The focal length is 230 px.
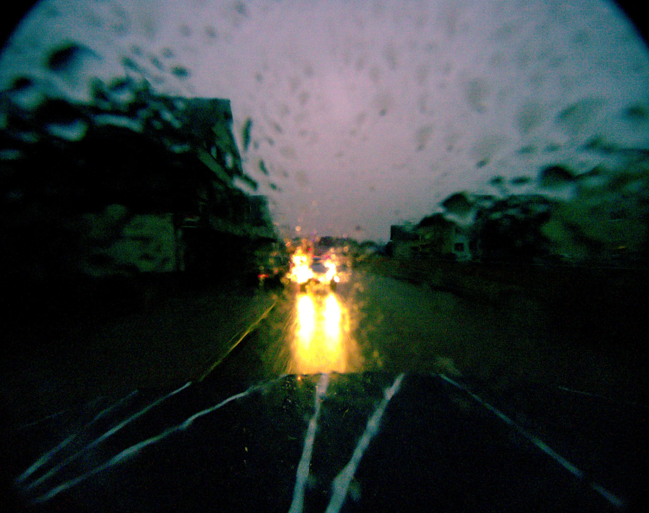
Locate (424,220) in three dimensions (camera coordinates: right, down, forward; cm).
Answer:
(2155, -850, 5000)

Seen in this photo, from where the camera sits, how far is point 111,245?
32.1 ft

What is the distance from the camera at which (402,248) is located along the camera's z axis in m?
72.8

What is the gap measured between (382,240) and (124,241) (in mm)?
45315

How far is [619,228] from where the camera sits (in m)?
18.1

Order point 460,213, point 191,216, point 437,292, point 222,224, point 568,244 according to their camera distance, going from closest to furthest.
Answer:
1. point 437,292
2. point 191,216
3. point 222,224
4. point 568,244
5. point 460,213

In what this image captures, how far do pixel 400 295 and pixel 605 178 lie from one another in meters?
24.1

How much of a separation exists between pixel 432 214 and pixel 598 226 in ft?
95.3

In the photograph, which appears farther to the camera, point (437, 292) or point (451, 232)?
point (451, 232)

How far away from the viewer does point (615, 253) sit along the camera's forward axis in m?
19.8

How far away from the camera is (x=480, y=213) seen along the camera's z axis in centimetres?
3323

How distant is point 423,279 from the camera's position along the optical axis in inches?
485

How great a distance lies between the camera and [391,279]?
14.2 meters

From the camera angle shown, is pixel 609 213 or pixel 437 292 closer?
pixel 437 292

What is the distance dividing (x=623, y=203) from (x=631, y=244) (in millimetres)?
3279

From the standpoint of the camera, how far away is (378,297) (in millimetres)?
8659

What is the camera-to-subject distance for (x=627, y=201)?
57.9 ft

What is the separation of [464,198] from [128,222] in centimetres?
4101

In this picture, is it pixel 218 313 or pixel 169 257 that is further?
pixel 169 257

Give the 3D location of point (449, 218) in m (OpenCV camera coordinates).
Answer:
(25.10, -8.22, 46.36)

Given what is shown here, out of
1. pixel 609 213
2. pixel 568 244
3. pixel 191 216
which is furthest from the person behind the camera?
pixel 568 244

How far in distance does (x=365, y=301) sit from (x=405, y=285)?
4393 mm

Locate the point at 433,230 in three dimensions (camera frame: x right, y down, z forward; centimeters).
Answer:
(2247, -605, 4773)
